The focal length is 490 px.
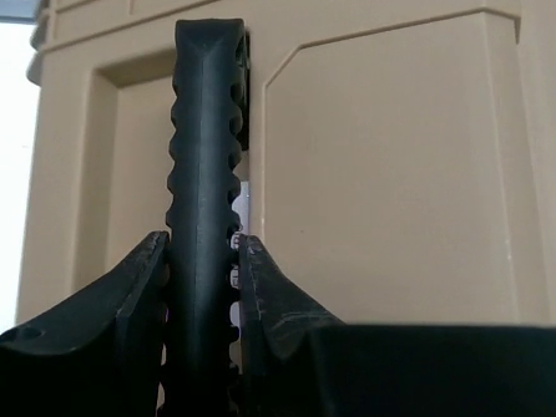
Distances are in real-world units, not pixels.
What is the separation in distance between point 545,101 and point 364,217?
80 millimetres

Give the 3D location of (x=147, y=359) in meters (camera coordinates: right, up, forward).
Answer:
(-0.027, -0.031, 0.100)

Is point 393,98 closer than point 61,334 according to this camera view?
No

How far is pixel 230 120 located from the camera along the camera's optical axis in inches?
5.72

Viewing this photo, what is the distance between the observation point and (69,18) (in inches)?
9.04

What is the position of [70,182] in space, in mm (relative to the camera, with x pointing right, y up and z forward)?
(-92, 11, 208)

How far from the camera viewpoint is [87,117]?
0.214 m

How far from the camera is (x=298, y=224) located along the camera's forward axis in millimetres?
174

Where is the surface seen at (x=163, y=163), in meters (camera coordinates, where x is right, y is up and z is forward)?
(-0.050, 0.019, 0.208)

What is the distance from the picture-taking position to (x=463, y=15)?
0.548 ft

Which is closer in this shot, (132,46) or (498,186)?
(498,186)

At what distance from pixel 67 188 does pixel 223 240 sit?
10.8cm

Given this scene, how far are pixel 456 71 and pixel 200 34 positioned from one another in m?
0.084

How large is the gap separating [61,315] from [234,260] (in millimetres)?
61

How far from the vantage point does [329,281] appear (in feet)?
0.551

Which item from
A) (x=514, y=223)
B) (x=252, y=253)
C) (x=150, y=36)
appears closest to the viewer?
(x=252, y=253)

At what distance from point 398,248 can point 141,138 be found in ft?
0.401

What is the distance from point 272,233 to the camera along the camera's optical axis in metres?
0.176

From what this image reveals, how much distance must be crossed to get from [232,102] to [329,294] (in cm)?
7.1

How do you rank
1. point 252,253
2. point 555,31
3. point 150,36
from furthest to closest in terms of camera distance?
point 150,36 > point 555,31 > point 252,253

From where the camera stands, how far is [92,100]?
0.712 ft

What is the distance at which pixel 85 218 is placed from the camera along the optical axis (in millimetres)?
205

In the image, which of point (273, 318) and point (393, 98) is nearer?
point (273, 318)
